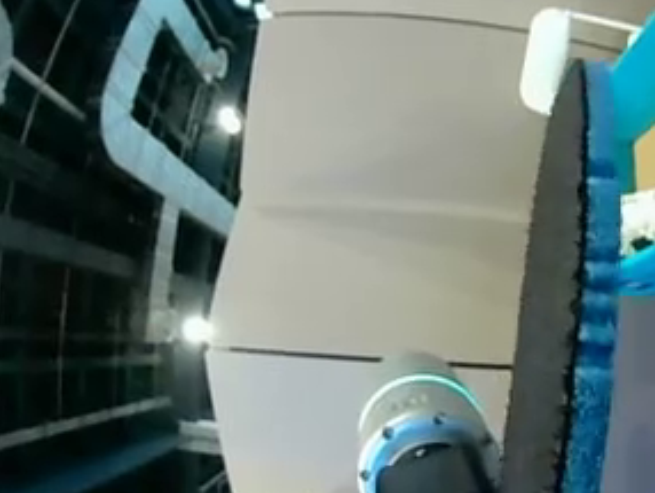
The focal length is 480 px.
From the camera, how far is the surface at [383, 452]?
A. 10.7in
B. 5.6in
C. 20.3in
A
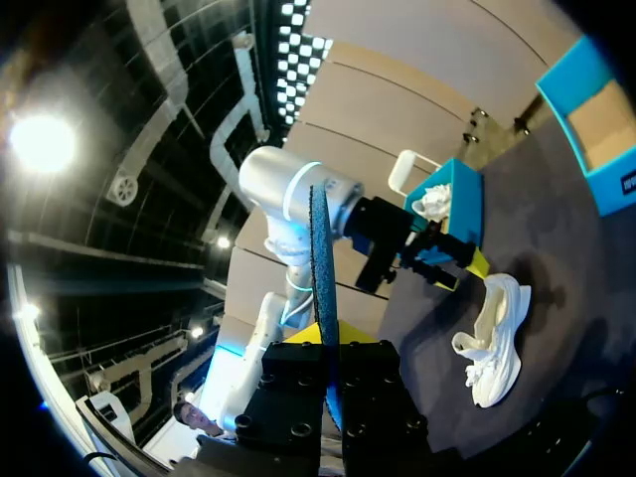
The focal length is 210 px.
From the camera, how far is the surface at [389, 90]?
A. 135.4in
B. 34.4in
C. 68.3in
C
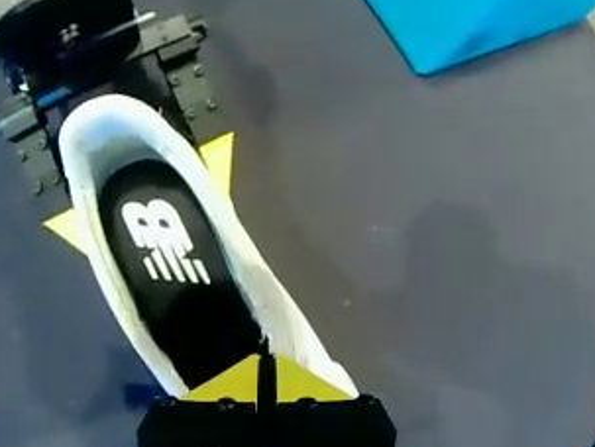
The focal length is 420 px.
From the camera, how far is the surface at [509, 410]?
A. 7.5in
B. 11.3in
B
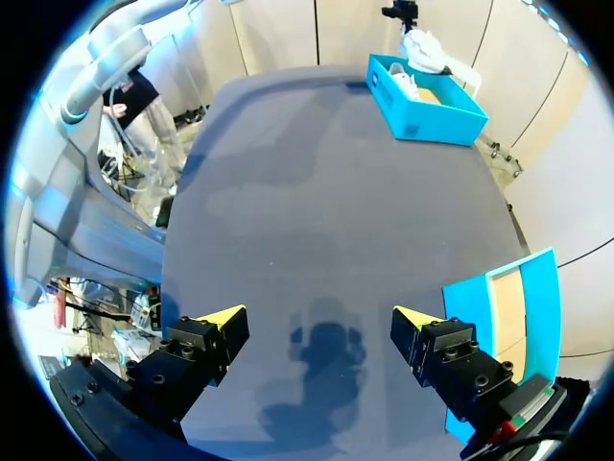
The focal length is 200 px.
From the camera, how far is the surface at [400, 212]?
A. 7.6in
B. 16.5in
B
